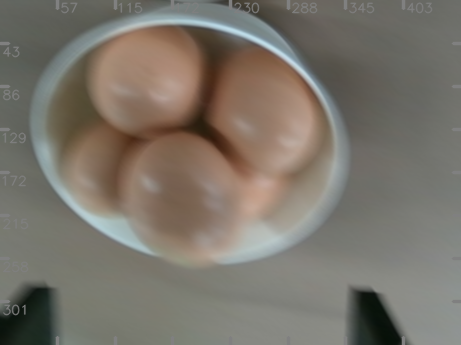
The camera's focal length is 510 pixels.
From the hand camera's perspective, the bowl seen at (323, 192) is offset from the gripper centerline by 2.3 centimeters up.
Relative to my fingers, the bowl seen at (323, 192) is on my right.
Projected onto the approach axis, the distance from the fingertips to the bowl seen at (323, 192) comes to 4.6 centimeters.
